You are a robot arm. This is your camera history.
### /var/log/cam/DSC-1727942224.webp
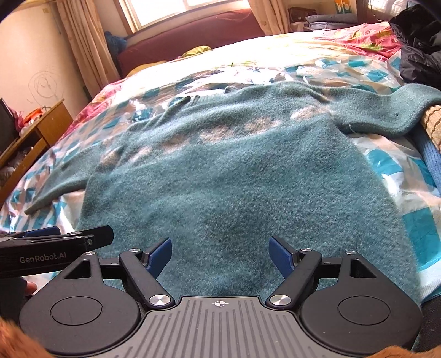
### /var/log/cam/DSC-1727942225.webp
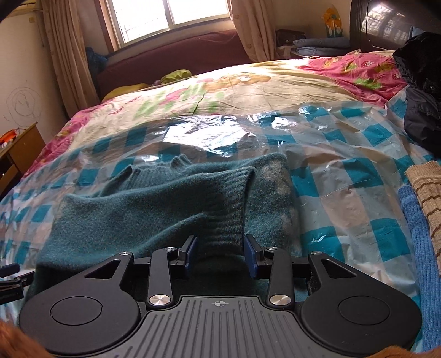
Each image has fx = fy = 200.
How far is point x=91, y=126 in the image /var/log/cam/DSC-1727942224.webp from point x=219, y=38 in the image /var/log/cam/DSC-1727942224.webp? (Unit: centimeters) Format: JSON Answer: {"value_cm": 172.0}
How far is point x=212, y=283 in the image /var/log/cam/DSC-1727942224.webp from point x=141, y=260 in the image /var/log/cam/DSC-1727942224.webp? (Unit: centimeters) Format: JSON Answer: {"value_cm": 9.3}
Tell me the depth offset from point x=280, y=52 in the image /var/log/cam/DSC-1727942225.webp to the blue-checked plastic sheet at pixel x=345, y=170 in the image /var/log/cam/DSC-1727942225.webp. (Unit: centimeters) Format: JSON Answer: {"value_cm": -122.5}
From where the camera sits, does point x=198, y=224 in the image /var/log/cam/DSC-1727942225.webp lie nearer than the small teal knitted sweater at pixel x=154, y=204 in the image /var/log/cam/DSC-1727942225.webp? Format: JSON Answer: {"value": true}
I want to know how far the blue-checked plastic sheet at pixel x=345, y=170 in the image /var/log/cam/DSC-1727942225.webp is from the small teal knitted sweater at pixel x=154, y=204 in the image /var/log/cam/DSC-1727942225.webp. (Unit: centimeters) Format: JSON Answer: {"value_cm": 27.4}
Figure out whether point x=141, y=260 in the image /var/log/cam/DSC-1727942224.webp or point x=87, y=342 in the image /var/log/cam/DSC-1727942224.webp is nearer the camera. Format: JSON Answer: {"value": "point x=87, y=342 in the image /var/log/cam/DSC-1727942224.webp"}
